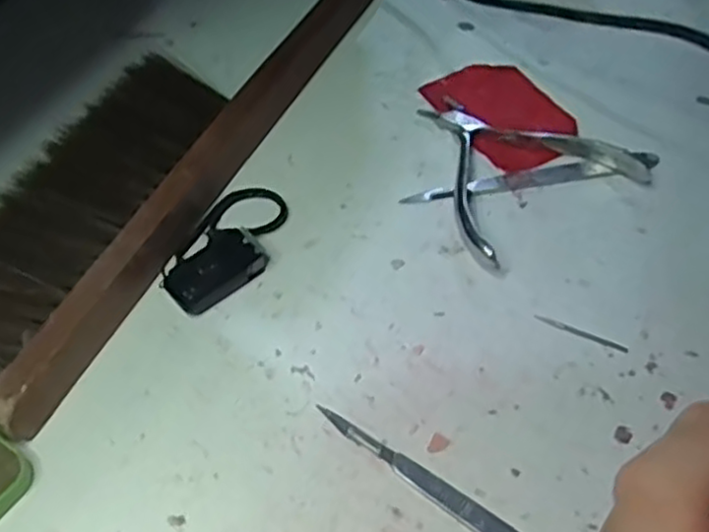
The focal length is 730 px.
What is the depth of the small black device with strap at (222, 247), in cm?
35.1
